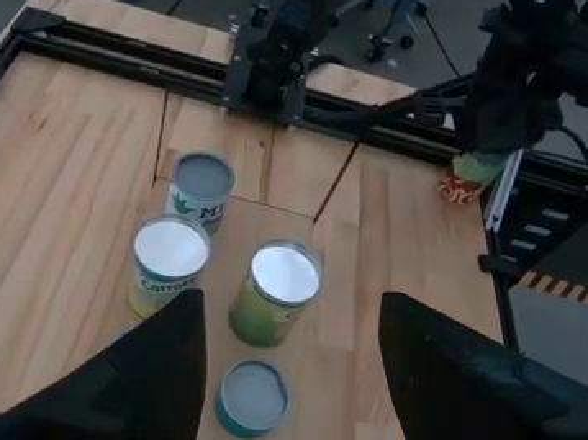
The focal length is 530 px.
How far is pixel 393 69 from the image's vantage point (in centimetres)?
261.3

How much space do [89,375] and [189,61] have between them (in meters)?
0.82

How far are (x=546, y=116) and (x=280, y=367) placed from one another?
16.72 inches

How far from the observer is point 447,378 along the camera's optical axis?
7.9 centimetres

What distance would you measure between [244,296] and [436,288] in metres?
0.31

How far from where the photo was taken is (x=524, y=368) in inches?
2.94

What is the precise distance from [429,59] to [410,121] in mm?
2046

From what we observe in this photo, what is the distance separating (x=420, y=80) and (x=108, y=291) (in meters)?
2.33

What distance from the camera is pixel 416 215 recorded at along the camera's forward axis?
785mm

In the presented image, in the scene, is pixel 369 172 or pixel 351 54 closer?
pixel 369 172

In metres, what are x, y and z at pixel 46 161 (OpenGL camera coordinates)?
(-0.312, 0.074, -0.647)

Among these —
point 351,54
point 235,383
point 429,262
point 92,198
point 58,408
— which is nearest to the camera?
point 58,408

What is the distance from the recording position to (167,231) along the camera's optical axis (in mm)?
458

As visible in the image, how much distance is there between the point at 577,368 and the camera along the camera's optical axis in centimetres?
182.8

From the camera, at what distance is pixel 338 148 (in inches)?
32.38

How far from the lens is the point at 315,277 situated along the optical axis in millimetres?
475

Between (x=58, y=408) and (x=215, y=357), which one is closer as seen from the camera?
(x=58, y=408)

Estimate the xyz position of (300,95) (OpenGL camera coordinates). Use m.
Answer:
(0.008, 0.188, -0.811)

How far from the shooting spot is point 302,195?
73.9 centimetres

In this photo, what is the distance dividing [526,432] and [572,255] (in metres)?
2.27

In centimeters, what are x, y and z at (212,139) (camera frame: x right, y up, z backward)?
(-11.8, 11.4, -75.4)

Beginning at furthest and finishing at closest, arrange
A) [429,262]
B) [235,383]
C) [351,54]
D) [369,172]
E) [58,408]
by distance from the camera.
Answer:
[351,54]
[369,172]
[429,262]
[235,383]
[58,408]

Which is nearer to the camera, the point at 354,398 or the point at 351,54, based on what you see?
the point at 354,398
